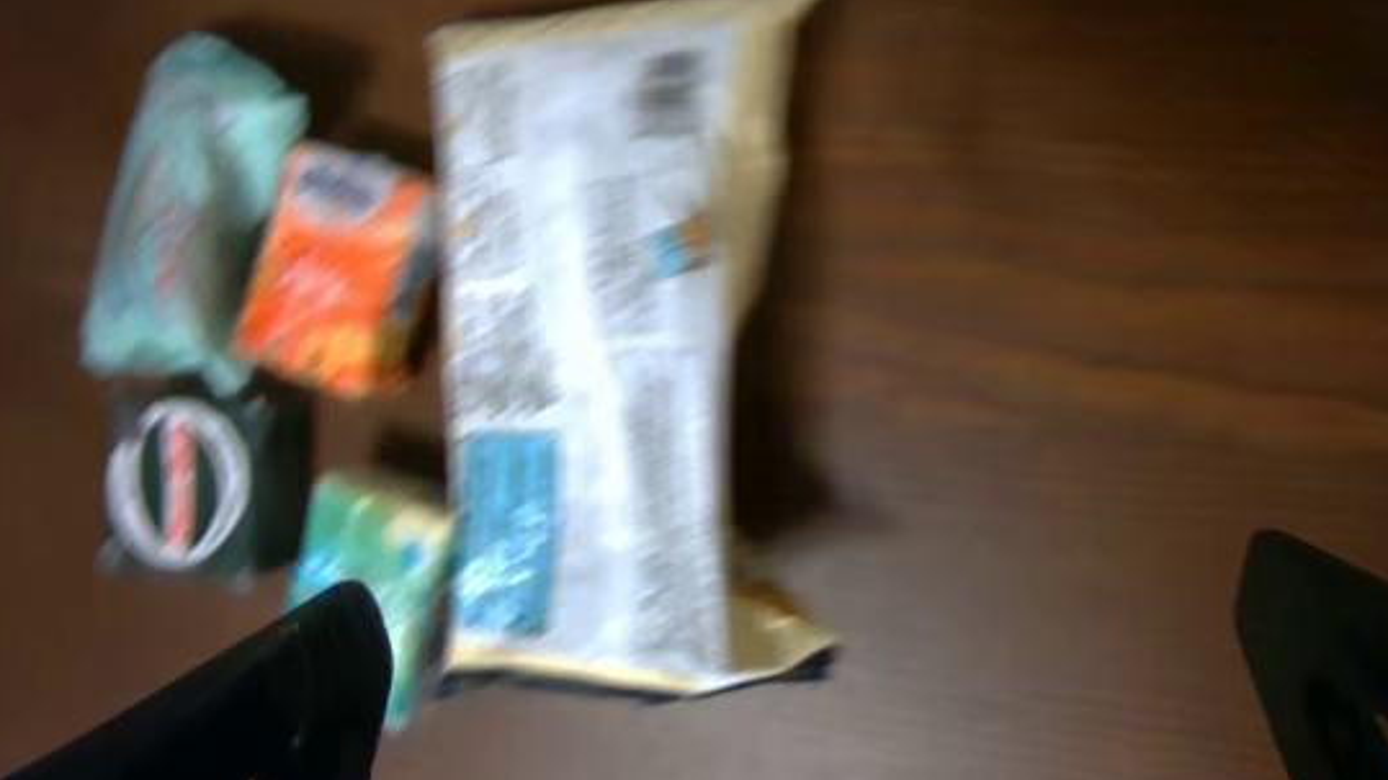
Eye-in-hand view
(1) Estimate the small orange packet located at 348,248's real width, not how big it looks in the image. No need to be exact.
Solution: 0.05 metres
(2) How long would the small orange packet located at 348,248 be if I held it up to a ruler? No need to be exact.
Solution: 0.08 metres
